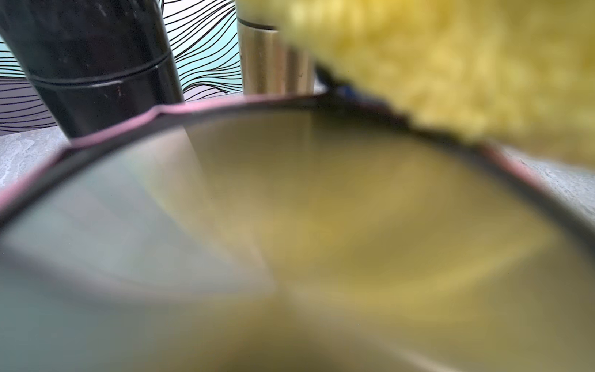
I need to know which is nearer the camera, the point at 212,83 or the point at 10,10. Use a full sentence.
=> For the point at 212,83 versus the point at 10,10, closer to the camera is the point at 10,10.
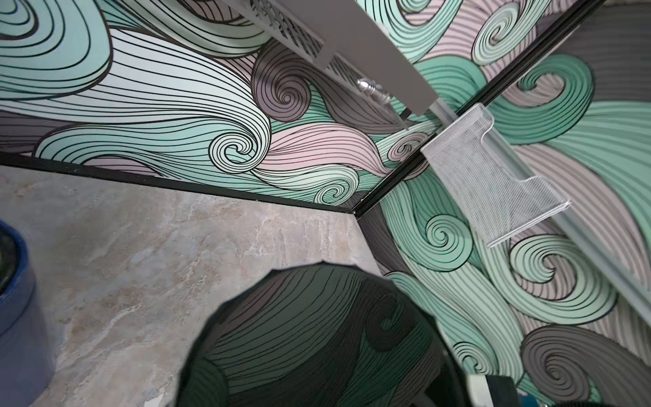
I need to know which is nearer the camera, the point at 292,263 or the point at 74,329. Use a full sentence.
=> For the point at 292,263 versus the point at 74,329, closer to the camera is the point at 74,329.
